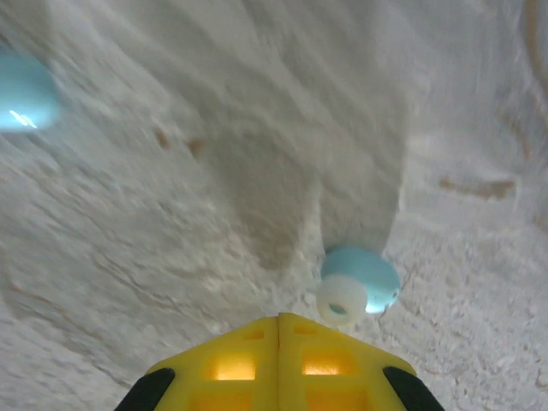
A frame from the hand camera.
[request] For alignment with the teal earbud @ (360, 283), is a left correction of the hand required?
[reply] no
